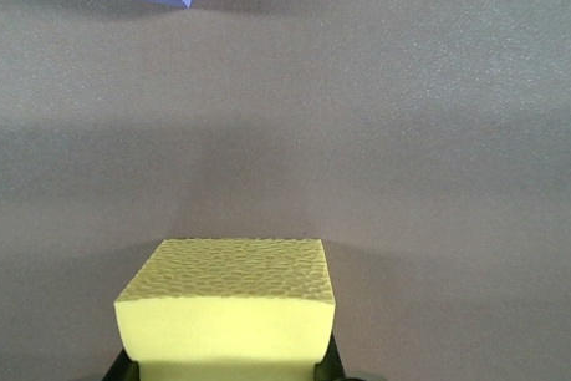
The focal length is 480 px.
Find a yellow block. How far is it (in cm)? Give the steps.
Pixel: (227, 319)
Edges: (129, 353), (324, 353)
Size in pixels = 324 - 129 = 195 px
Real size ≈ 5.1 cm
Depth = focal length × real size / size in pixels = 480 × 5.1 / 195 = 12.6 cm
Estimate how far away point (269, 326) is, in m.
0.124
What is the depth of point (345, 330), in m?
0.188
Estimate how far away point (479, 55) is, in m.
0.173
